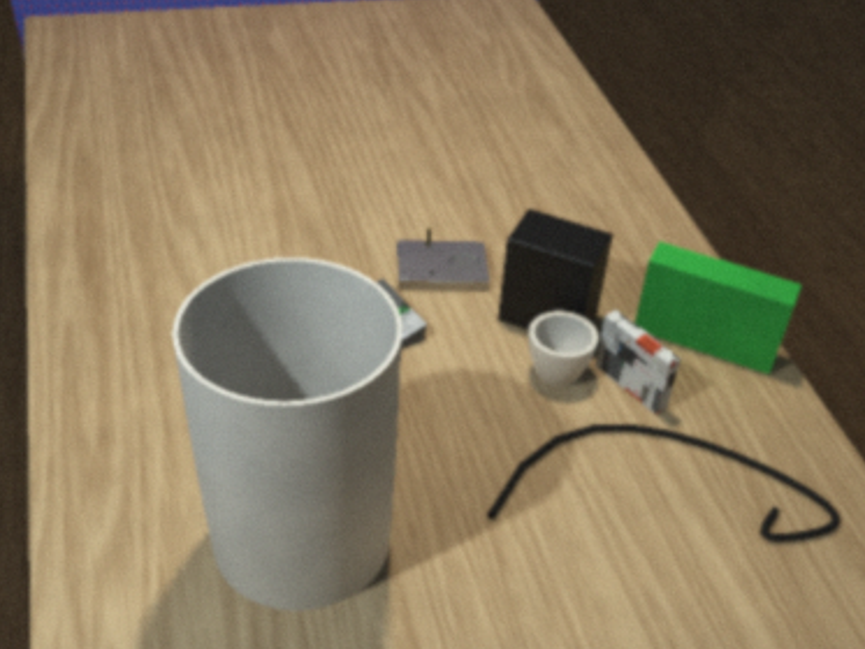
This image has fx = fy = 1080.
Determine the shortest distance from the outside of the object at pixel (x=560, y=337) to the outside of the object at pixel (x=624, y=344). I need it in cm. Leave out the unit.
0.7
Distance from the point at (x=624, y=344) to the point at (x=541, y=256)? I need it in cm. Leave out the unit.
10.1
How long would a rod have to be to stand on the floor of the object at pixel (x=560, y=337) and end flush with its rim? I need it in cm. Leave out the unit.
3.5
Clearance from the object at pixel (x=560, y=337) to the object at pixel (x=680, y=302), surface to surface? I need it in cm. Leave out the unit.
6.6
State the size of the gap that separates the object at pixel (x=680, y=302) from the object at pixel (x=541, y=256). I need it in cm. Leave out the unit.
3.5
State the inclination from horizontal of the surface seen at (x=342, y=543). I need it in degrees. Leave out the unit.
88
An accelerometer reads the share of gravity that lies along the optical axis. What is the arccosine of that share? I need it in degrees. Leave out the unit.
50
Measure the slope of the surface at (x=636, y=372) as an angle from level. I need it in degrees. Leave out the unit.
90
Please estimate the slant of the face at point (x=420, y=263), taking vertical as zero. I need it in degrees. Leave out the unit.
90
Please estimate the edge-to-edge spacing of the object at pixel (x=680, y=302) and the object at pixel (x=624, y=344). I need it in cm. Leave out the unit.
5.2
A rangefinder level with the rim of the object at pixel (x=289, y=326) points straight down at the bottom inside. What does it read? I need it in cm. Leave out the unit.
19.3
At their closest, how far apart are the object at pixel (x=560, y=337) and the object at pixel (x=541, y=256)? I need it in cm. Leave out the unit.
1.0
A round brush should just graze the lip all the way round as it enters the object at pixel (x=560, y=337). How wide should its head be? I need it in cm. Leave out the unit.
4.8
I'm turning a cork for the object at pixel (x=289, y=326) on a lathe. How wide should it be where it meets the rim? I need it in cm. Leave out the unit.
12.7
